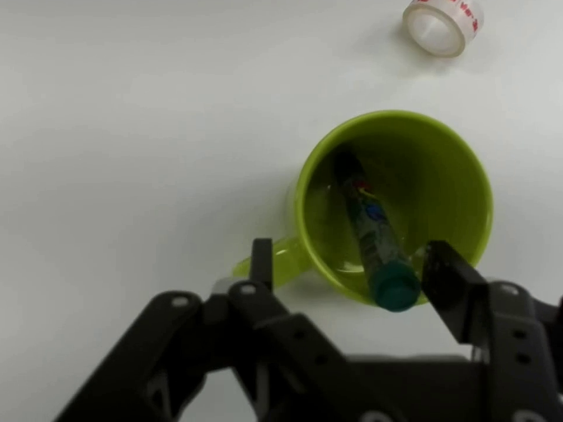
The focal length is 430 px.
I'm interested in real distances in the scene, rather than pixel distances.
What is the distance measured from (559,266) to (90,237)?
0.299m

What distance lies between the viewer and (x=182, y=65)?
0.893 feet

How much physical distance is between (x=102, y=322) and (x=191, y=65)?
170 millimetres

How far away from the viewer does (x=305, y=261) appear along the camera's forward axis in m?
0.197

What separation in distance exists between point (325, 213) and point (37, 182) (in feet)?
0.592

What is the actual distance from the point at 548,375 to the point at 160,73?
0.256m

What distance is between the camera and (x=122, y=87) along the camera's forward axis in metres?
0.269

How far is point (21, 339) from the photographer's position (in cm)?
26.0

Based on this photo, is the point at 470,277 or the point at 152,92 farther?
the point at 152,92

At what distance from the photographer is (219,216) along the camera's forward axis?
0.270 m

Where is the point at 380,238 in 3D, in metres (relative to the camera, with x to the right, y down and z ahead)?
(0.044, 0.012, 0.191)

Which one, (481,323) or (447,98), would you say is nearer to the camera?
(481,323)

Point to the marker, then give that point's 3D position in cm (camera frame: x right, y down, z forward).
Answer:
(377, 234), at (4.3, 1.0, 19.3)

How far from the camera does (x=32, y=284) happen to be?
262mm

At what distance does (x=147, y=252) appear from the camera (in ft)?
0.875

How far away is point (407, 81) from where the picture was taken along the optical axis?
0.919 ft

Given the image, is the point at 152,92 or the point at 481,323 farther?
the point at 152,92

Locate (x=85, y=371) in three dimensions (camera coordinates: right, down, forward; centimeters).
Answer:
(-12.1, 9.9, 26.2)
